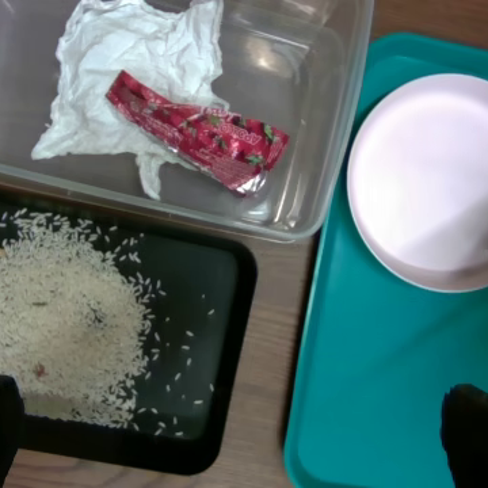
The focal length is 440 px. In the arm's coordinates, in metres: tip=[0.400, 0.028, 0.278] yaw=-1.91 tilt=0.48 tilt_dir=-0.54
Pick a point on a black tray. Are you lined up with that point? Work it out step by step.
Black tray: at (204, 266)
Spot straight below the gripper: (198, 289)
Gap right in the picture ~ 0.004 m
Gap up in the picture ~ 0.019 m
Picture right, in the arm's axes = (cos(yaw), sin(yaw)) = (cos(-1.91), sin(-1.91)) = (-0.333, -0.943)
Picture up, in the arm's axes = (-sin(yaw), cos(yaw)) = (0.943, -0.333)
Move = gap right * picture right + gap up * picture up = 0.004 * (-0.333, -0.943) + 0.019 * (0.943, -0.333) = (0.017, -0.010) m
New position = tip + move = (0.400, 0.028) + (0.017, -0.010) = (0.417, 0.018) m
Length of the move = sqrt(0.017**2 + (-0.010)**2) = 0.01972 m
Lined up (within 0.02 m)? 0.01972 < 0.02, so yes
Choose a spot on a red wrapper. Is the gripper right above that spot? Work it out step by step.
Red wrapper: at (235, 147)
Spot straight below the gripper: (198, 289)
Gap right in the picture ~ 0.025 m
Gap up in the picture ~ 0.113 m
Picture right, in the arm's axes = (cos(yaw), sin(yaw)) = (cos(-1.91), sin(-1.91)) = (-0.333, -0.943)
Picture up, in the arm's axes = (-sin(yaw), cos(yaw)) = (0.943, -0.333)
Move = gap right * picture right + gap up * picture up = 0.025 * (-0.333, -0.943) + 0.113 * (0.943, -0.333) = (0.098, -0.061) m
New position = tip + move = (0.400, 0.028) + (0.098, -0.061) = (0.498, -0.033) m
Length of the move = sqrt(0.098**2 + (-0.061)**2) = 0.115 m
Lined up (within 0.02 m)? 0.115 >= 0.02, so no
